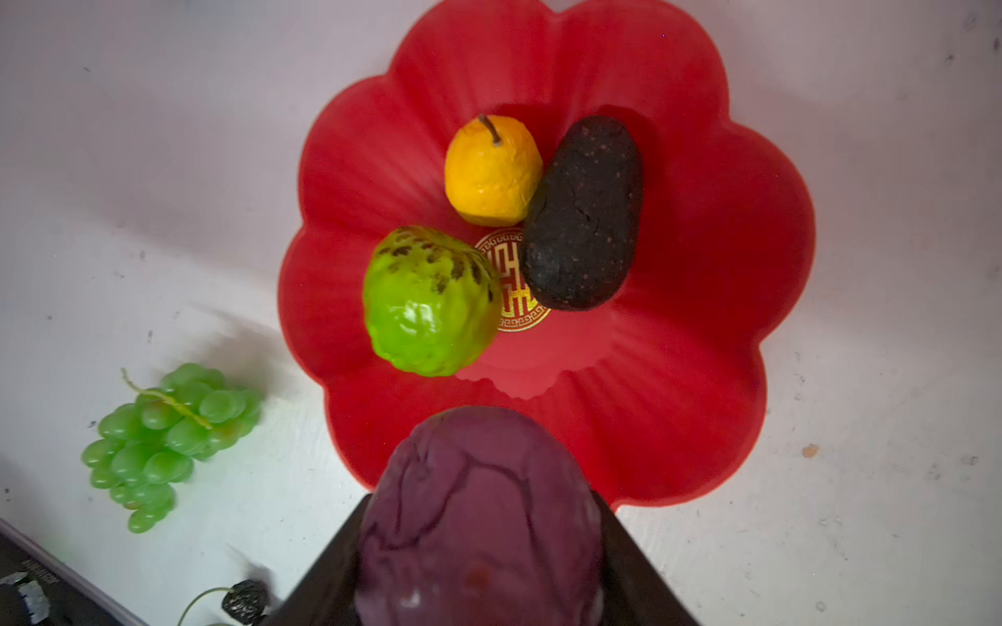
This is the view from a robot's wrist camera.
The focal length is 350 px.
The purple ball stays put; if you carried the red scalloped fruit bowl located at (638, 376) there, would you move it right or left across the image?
Left
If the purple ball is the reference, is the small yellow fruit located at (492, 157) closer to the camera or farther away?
Farther
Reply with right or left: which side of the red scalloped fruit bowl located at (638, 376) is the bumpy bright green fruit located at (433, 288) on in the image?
Left
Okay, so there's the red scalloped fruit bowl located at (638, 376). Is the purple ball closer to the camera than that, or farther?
Closer
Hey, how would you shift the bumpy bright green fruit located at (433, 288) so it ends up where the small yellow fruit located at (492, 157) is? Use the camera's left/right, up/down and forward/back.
2.6 centimetres right; 5.8 centimetres up; 1.0 centimetres forward
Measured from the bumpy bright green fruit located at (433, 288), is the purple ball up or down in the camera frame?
Down
